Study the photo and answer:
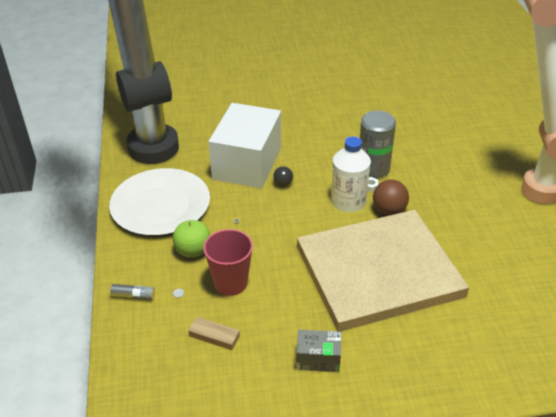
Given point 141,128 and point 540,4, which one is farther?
point 141,128

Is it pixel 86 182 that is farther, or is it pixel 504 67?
pixel 86 182

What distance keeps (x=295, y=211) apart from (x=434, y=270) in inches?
11.35

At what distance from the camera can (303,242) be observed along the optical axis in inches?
47.70

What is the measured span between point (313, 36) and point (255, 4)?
23.8 centimetres

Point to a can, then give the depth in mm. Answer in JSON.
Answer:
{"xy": [378, 141], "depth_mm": 1310}

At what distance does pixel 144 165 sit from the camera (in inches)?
55.67

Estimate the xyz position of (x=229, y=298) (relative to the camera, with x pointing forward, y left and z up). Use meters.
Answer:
(1.154, 0.080, -0.149)

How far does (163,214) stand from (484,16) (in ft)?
3.587

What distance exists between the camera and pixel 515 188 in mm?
1353

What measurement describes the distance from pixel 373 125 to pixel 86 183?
1.501 m

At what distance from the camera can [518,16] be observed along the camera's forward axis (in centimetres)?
187.2

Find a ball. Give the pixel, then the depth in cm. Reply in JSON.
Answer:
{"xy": [390, 197], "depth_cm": 125.2}

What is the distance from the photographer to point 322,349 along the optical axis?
40.27 inches

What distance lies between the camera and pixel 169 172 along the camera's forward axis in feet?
4.510

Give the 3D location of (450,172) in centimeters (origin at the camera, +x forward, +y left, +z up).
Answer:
(139.0, -34.3, 7.2)

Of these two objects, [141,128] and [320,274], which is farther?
[141,128]

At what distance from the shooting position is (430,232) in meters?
1.228

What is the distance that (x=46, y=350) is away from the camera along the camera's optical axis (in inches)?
78.06
